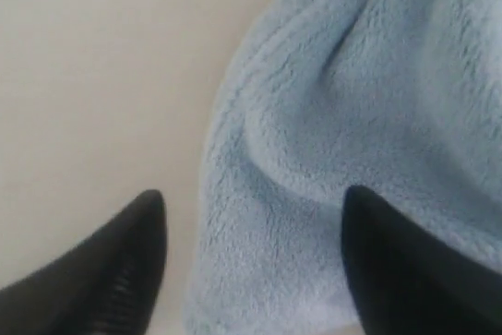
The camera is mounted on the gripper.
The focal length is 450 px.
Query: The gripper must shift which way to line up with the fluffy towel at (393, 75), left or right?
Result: It's right for the fluffy towel at (393, 75).
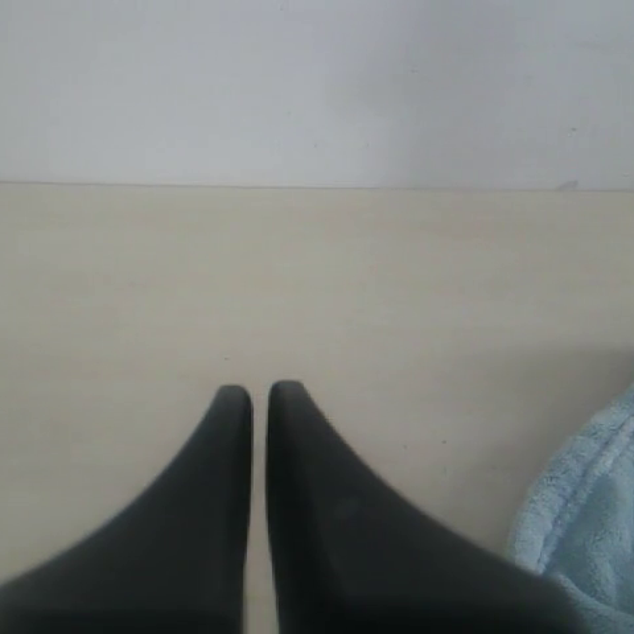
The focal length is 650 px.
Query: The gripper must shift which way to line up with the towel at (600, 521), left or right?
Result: It's right for the towel at (600, 521).
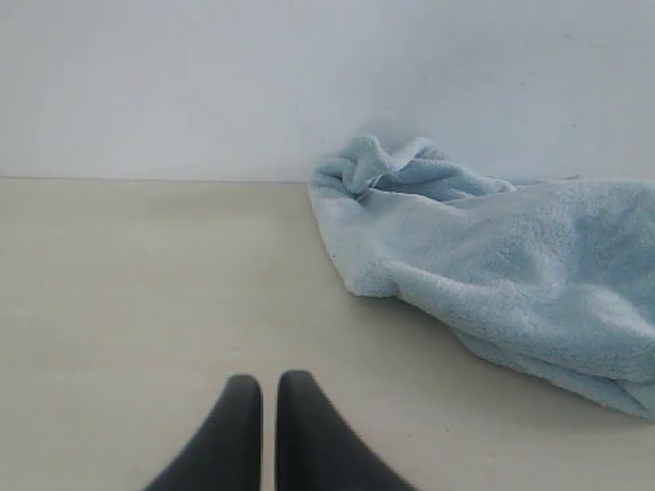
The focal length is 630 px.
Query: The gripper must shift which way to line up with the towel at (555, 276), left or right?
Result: It's right for the towel at (555, 276).
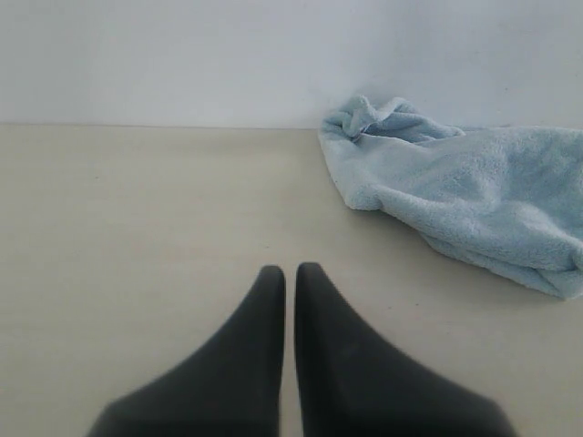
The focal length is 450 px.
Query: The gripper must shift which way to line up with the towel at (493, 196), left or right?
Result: It's right for the towel at (493, 196).
